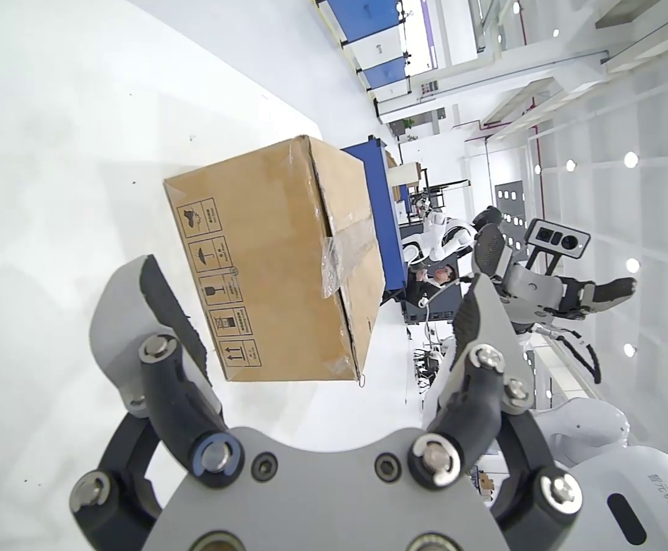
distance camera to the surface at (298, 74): 282 centimeters
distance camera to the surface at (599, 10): 404 centimeters
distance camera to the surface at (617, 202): 535 centimeters
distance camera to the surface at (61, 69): 20 centimeters
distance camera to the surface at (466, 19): 544 centimeters
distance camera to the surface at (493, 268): 30 centimeters
